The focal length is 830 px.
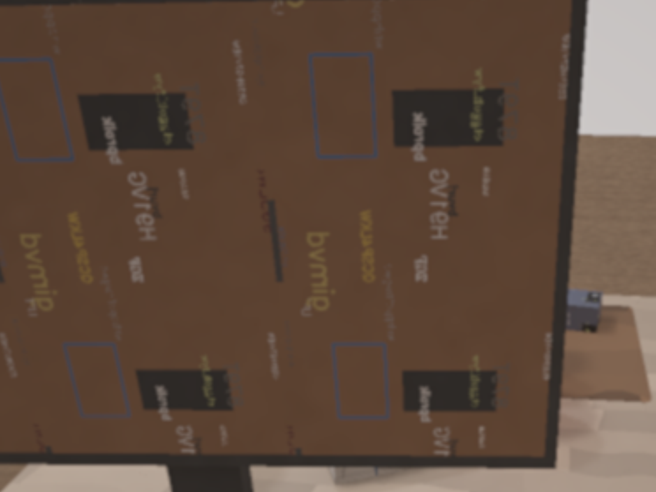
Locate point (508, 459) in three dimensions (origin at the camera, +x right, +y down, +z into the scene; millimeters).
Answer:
(126, 148, 559)

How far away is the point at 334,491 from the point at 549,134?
1.334 ft

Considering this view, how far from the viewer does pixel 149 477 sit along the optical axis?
78.4 cm

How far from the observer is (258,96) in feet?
1.620

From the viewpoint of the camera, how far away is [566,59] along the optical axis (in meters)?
0.461

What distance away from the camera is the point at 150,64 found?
49.7 cm

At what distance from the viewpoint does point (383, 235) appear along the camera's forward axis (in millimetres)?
513

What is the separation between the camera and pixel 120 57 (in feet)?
1.634

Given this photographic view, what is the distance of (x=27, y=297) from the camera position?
56.4cm

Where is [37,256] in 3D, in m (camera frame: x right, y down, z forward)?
(-0.181, 0.009, 0.552)

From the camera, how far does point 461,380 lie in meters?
0.541

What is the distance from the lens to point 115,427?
1.945ft

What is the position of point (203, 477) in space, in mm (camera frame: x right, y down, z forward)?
(-92, 171, 611)
